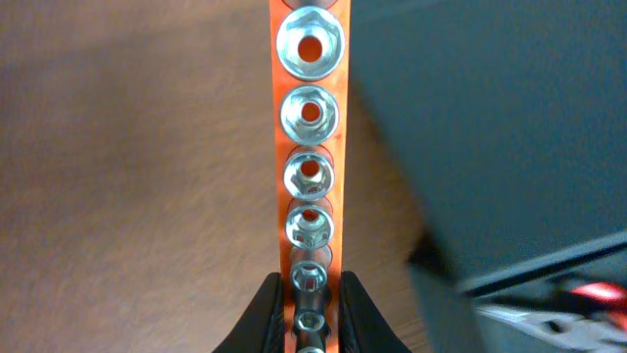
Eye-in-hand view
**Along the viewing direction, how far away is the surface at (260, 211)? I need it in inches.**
Looks like 8.3 in.

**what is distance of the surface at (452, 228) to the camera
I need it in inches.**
Depth: 5.2 in.

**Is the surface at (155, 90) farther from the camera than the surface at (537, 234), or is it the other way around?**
Probably the surface at (155, 90).

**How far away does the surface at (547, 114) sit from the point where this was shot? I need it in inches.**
About 6.2 in from the camera.

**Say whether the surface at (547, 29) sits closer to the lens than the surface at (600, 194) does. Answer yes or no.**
No

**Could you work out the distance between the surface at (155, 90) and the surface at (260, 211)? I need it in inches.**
About 4.5 in apart.

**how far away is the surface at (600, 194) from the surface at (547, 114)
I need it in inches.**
Around 1.9 in, point to point.

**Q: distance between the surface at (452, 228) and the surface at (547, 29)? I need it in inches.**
Just about 6.2 in.

